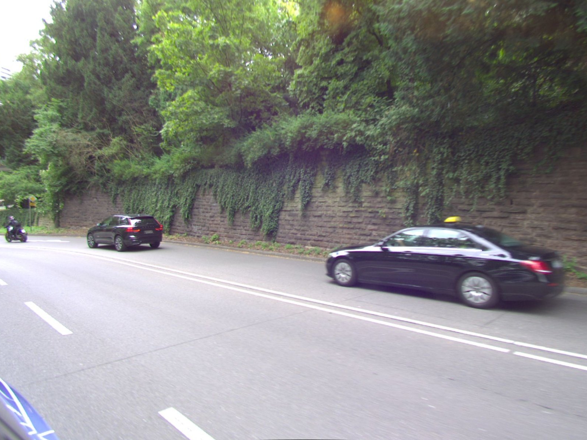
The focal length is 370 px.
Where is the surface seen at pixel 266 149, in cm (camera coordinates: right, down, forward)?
(-108, -276, 1479)

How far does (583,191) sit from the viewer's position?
803 centimetres

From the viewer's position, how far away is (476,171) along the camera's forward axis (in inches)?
383

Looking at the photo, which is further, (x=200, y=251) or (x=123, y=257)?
(x=200, y=251)

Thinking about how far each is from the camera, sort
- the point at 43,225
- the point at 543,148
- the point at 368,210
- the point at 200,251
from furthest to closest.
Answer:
the point at 43,225, the point at 200,251, the point at 368,210, the point at 543,148

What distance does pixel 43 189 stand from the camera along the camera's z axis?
3323 cm

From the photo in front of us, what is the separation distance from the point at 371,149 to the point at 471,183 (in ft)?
10.9

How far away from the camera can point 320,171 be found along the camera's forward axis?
547 inches

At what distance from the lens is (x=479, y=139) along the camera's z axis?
9734 millimetres

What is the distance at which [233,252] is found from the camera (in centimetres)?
1603

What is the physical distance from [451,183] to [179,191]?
16.0m

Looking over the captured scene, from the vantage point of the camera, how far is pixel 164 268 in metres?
11.8

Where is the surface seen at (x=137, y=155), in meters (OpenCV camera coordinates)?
(-10.35, -4.19, 24.75)

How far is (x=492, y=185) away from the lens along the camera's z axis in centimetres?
936

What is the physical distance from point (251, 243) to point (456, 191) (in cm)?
954

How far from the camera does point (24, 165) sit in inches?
1502

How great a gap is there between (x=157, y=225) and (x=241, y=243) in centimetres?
383

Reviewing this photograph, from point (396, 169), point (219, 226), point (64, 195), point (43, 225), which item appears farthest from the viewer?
point (43, 225)

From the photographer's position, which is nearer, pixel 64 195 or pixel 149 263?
pixel 149 263

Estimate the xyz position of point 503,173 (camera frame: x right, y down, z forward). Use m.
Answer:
(5.37, -1.16, 9.17)

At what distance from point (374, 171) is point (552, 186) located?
4.98 meters

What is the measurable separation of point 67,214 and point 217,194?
16834 millimetres

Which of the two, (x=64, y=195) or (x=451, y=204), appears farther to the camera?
(x=64, y=195)
